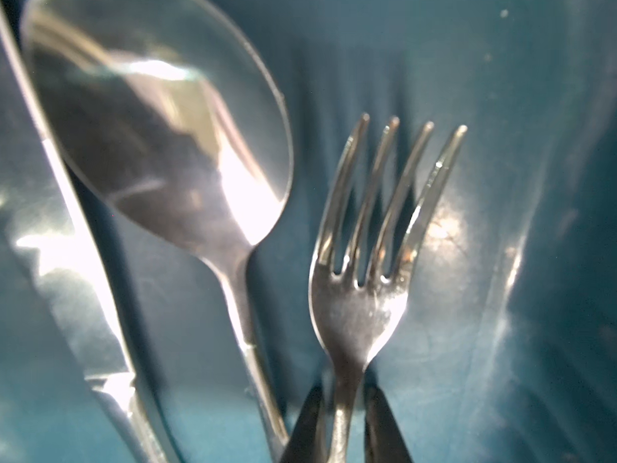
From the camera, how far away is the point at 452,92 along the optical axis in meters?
0.06

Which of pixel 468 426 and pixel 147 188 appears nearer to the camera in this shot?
pixel 147 188

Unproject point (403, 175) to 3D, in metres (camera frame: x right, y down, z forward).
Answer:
(0.019, -0.010, 0.064)

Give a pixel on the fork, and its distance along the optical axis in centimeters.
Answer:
(357,304), 7.8 centimeters

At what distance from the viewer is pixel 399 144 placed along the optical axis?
0.201 feet

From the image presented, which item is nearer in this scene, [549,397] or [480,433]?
[549,397]

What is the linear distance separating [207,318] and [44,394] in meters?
0.05

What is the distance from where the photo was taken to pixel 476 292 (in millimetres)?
79

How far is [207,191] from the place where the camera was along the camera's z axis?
6.6 centimetres

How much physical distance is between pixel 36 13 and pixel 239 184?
3.7 centimetres

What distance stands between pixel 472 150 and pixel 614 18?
0.03 meters

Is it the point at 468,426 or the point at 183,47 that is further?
the point at 468,426

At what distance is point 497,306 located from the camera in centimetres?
8.1

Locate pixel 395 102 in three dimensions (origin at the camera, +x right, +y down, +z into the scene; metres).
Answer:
(0.016, -0.022, 0.058)

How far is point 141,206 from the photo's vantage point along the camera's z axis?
6.8cm

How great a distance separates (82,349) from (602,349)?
0.373ft

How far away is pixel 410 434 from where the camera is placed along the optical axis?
10.4 cm

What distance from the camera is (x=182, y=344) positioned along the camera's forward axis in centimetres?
8.9
